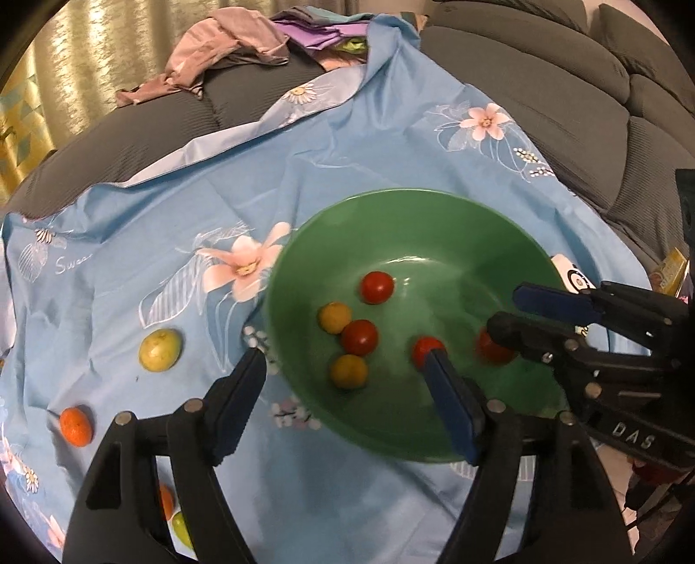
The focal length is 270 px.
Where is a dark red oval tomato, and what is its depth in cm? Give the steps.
Location: (377, 286)
Opposite edges: (359, 287), (394, 287)
Apparent size = 394 − 359 = 35 px
True size ≈ 3.0 cm
Distance from the camera = focal length × true size / apparent size = 270 × 3.0 / 35 = 23.1 cm
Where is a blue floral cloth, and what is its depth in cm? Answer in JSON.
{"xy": [182, 249], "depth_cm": 28.7}
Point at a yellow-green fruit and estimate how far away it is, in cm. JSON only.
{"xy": [160, 349], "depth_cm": 18.5}
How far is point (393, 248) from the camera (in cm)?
24.7
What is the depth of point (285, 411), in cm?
15.6
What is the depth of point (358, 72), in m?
0.444
